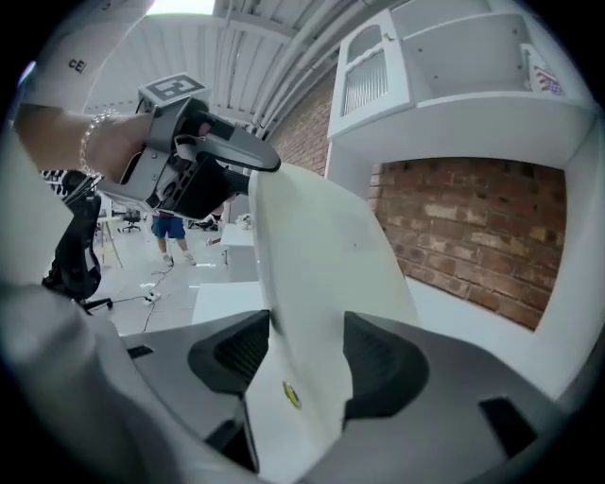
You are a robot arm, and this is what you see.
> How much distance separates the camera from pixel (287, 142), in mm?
The depth is 1616 millimetres.
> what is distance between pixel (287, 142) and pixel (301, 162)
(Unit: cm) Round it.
~64 centimetres
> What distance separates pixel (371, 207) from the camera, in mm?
Approximately 631 millimetres.
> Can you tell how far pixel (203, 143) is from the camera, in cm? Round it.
It's roughly 10 centimetres from the lens.
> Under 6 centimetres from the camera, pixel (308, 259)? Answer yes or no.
No.
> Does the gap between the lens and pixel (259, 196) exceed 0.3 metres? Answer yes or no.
No.
